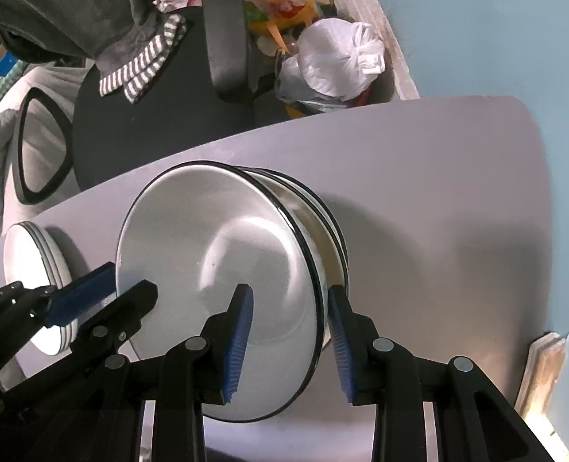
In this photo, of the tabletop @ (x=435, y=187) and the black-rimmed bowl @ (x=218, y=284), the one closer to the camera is the black-rimmed bowl.
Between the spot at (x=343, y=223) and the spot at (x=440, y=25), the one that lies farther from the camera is the spot at (x=440, y=25).
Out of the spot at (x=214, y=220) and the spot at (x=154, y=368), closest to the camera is the spot at (x=154, y=368).
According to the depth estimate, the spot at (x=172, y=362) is 7.0 cm from the camera.
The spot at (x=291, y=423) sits 23.1 cm from the camera.
